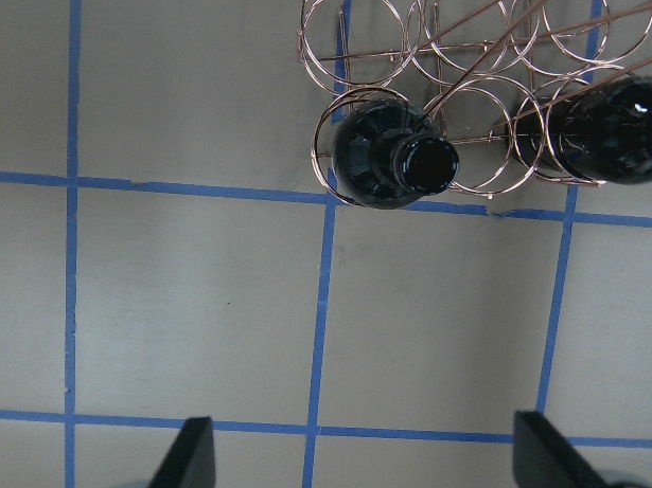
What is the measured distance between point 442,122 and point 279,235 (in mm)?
190

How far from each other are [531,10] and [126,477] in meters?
0.610

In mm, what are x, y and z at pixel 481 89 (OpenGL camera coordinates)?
(148, 147, -463)

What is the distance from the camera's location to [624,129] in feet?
1.006

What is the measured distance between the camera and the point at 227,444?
508mm

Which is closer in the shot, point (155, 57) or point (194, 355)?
point (155, 57)

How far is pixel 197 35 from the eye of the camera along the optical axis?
44.5cm

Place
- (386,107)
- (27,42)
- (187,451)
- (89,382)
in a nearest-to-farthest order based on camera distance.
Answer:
(187,451) → (386,107) → (27,42) → (89,382)

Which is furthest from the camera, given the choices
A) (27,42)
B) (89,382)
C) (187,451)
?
(89,382)

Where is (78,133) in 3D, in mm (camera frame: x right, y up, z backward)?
(-229, 103, -454)

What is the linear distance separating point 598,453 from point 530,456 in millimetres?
491

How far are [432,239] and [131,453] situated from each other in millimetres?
376

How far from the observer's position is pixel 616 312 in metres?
0.503

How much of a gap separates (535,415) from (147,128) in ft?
1.376

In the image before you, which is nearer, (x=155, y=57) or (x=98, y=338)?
(x=155, y=57)

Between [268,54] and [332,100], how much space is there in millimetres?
71

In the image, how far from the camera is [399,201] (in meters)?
0.315

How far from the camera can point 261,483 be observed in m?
0.516

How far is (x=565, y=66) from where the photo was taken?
1.523 feet

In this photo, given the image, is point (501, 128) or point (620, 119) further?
point (501, 128)

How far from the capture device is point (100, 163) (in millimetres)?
459

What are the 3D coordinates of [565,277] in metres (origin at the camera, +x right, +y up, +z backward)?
(0.243, -0.034, -0.496)

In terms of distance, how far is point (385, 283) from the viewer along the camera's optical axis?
0.489 m
